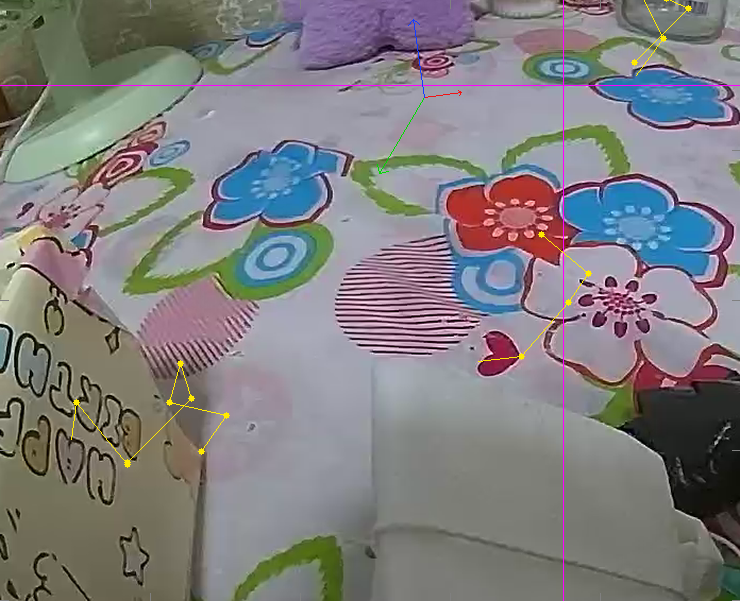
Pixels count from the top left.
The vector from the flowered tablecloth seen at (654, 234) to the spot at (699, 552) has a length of 0.17 m.
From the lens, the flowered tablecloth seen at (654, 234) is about 0.25 m away.
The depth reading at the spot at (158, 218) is 0.33 m.
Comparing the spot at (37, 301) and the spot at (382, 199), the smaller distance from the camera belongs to the spot at (37, 301).
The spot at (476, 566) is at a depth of 0.08 m.
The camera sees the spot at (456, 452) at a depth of 0.09 m.
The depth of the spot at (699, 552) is 0.10 m.
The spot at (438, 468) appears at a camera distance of 0.09 m.
